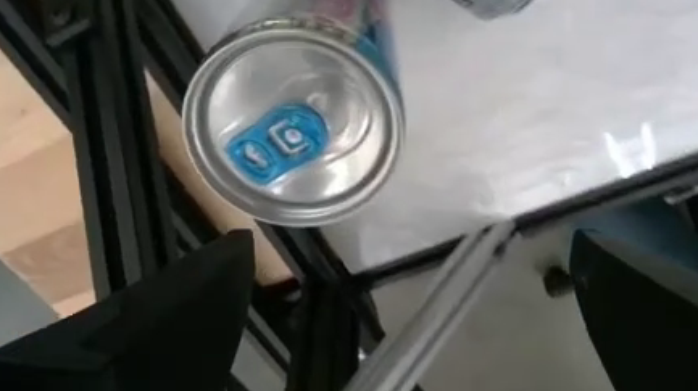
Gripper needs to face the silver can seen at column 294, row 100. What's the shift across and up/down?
2.5 cm left and 2.8 cm up, then it's aligned.
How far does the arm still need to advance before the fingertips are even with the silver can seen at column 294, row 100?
It's 1.9 cm.
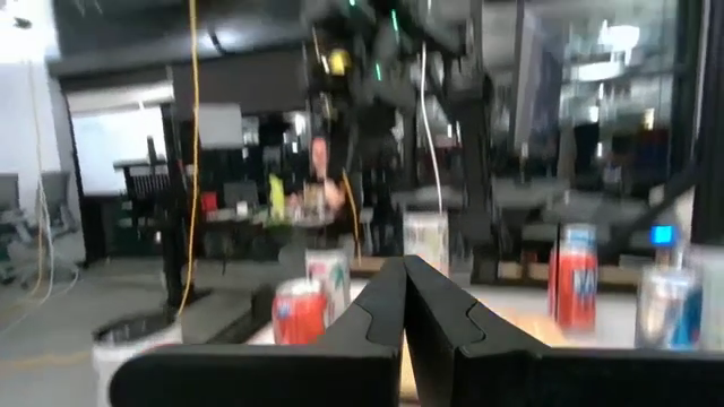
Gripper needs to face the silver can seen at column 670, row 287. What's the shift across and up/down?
29.8 cm right and 14.6 cm down, then it's aligned.
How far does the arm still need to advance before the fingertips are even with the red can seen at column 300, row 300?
It's 25.3 cm.
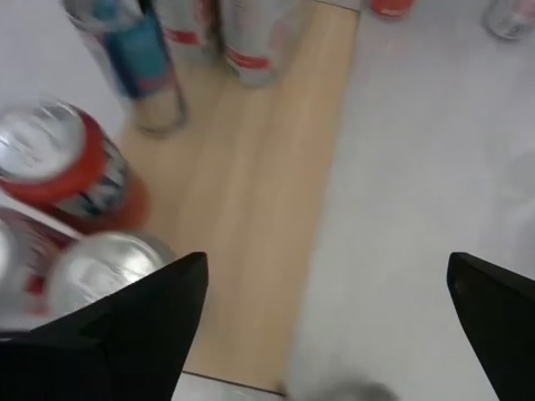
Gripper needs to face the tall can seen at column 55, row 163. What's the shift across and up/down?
13.9 cm left and 1.0 cm up, then it's aligned.
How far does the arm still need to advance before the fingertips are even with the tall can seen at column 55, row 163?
It's 9.4 cm.
